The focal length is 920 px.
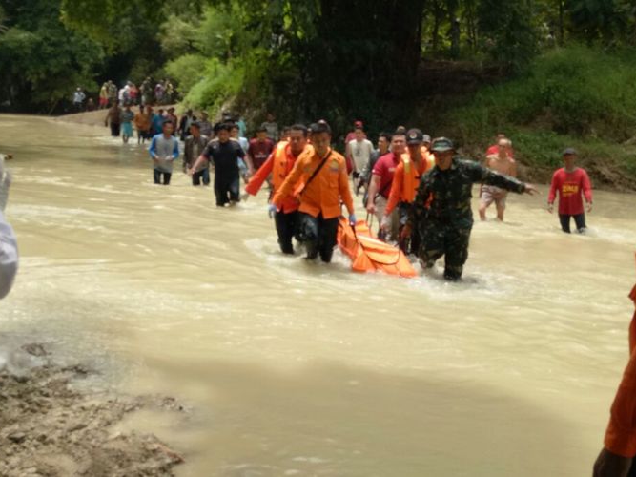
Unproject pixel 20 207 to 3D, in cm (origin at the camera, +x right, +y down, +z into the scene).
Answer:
(-444, -46, 1369)

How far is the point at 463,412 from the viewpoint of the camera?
18.4 feet

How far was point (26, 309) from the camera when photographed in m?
7.17

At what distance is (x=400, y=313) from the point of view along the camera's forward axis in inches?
325

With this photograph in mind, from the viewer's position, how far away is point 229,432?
4986 mm

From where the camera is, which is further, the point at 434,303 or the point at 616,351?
the point at 434,303

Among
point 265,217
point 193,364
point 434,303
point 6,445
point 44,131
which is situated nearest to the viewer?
point 6,445

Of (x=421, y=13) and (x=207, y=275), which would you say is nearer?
(x=207, y=275)

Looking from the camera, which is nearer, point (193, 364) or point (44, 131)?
point (193, 364)

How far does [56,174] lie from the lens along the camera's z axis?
19568 mm

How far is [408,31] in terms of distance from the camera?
2668 cm

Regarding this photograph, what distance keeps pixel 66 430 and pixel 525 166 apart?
1872cm

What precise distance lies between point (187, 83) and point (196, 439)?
122ft

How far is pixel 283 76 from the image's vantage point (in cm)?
2756

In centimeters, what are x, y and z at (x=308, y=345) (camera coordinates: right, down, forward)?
(-7, 80, 689)

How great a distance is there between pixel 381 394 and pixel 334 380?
1.25 feet

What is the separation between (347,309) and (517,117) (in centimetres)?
1734

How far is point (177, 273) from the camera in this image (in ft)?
30.7

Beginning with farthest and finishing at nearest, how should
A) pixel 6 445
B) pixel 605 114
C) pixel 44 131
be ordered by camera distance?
1. pixel 44 131
2. pixel 605 114
3. pixel 6 445

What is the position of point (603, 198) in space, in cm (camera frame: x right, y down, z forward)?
(606, -84, 1958)

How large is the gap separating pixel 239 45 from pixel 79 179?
873cm

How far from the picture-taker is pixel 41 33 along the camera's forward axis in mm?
49275

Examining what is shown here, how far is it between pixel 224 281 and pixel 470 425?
4.25m
